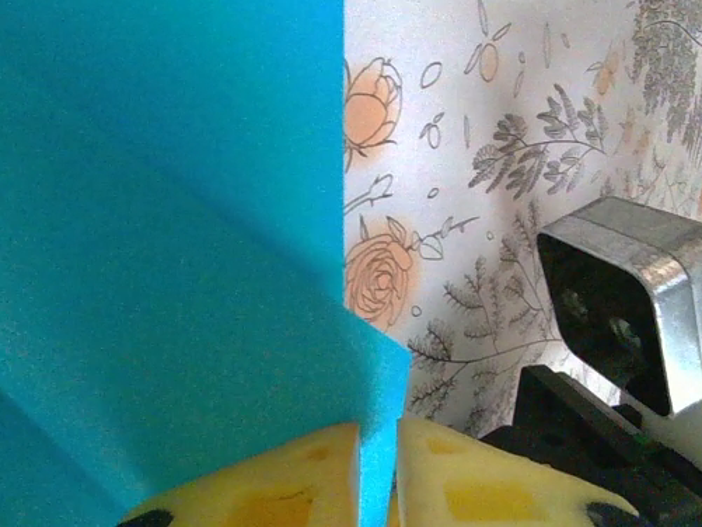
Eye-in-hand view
depth of the spot at pixel 73,37
Roughly 6.5 cm
Distance of the spot at pixel 222,513 from camera < 4 cm?
No
Let me know the depth of the spot at pixel 173,143.
Roughly 7.7 cm
Relative to the spot at pixel 606,515, how far back does the spot at pixel 227,307 sit?
Roughly 2.4 cm
